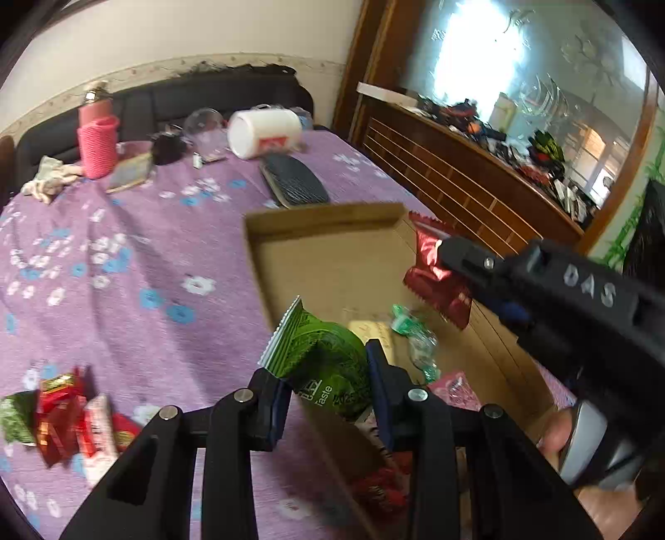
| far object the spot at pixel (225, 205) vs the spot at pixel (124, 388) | The spot at pixel (225, 205). |
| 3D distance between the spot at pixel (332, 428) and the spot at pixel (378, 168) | 44.5cm. |
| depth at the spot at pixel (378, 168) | 45.4cm. |
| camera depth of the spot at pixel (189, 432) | 6.2cm. |
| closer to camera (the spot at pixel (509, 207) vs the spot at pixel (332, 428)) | The spot at pixel (332, 428). |
